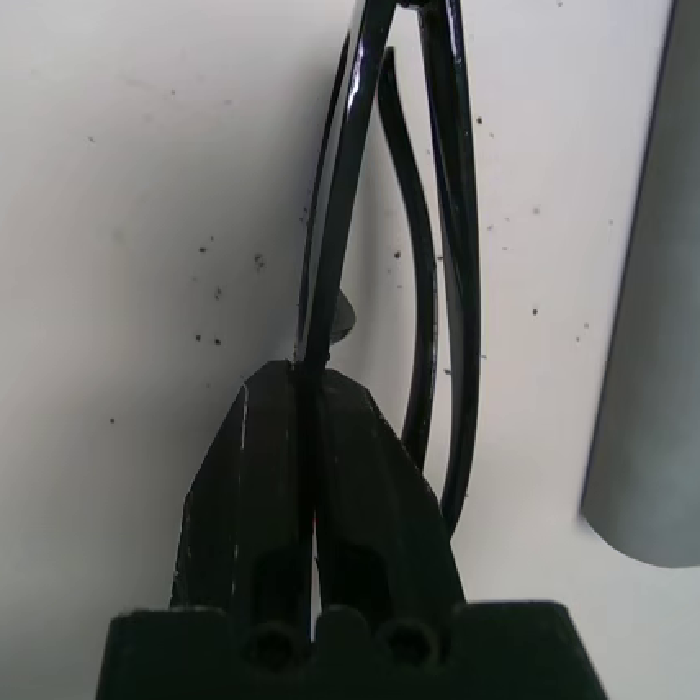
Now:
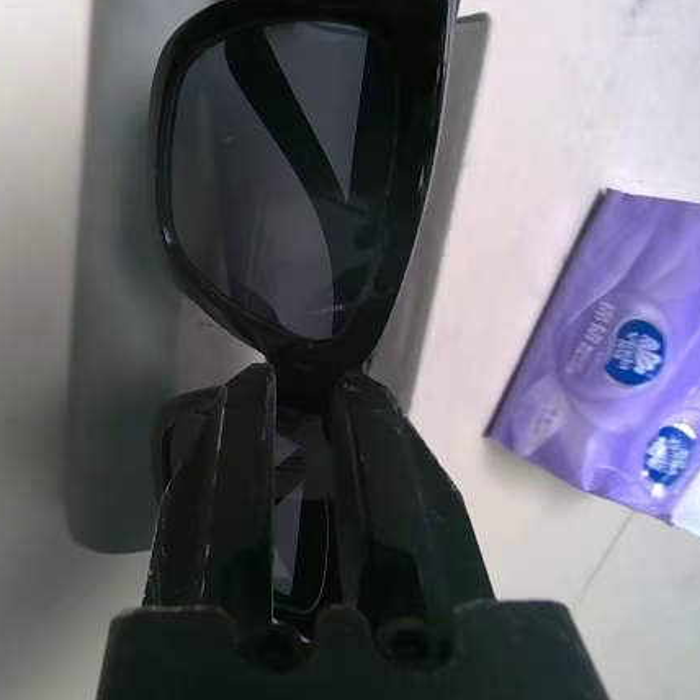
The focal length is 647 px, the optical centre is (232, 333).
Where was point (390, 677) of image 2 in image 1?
on the gripper
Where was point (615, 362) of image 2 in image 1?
out of view
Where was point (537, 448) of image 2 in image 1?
out of view
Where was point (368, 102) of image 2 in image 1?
moved
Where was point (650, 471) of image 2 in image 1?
out of view
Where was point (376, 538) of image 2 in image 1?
on the gripper
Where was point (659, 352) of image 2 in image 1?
out of view
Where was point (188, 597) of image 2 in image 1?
on the gripper
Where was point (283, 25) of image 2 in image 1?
moved
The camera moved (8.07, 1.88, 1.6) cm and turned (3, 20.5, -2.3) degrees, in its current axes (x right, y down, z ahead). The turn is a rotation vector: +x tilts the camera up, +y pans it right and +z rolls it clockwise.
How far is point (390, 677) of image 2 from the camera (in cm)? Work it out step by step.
In image 1: it moves with the camera, so can't triangulate
Depth by eye: about 5.6 cm
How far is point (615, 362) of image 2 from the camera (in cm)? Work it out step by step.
In image 1: out of view, so can't triangulate
Depth by eye: about 24.1 cm
